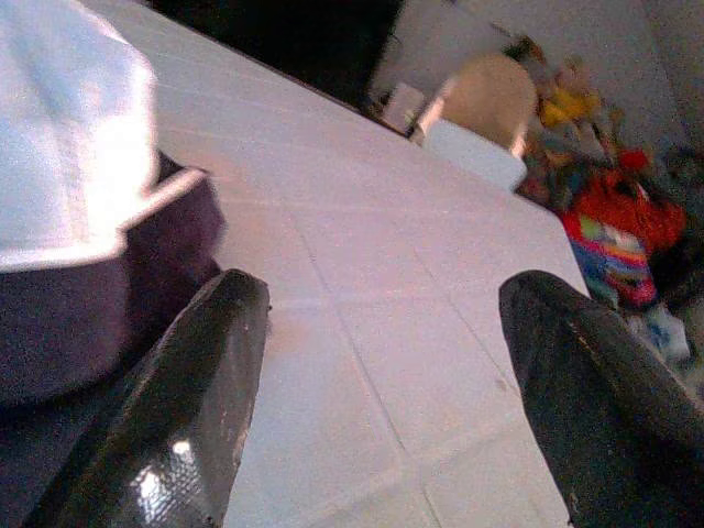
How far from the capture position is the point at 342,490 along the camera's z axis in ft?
0.631

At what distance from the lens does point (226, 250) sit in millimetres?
289

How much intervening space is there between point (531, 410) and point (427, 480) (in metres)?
0.149

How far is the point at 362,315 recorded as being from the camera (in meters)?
0.296

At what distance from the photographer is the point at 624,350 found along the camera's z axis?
68mm

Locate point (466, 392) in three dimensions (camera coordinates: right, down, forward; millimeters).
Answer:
(71, 82, 274)

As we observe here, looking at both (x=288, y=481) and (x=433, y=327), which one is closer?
(x=288, y=481)

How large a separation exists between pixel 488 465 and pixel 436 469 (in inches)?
1.33

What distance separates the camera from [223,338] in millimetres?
69

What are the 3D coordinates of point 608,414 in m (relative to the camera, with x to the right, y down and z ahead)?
(0.037, 0.022, 0.064)

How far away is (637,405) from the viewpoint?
0.200 ft

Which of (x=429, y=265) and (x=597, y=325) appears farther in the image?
(x=429, y=265)

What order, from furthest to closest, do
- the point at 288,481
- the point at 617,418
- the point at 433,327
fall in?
the point at 433,327 → the point at 288,481 → the point at 617,418

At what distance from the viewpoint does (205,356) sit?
0.215 ft

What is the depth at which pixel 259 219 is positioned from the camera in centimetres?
33.9

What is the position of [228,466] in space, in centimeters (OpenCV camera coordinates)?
(-1.9, 3.2, 6.9)

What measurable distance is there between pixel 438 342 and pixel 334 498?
0.141 m

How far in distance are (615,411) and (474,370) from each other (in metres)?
0.242

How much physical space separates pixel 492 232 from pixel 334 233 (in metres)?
0.239

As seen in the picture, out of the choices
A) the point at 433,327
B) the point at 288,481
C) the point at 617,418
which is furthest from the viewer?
the point at 433,327

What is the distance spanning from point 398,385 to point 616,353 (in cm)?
19.8

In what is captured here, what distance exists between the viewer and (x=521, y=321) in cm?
9.3

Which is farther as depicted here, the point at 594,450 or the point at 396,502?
the point at 396,502
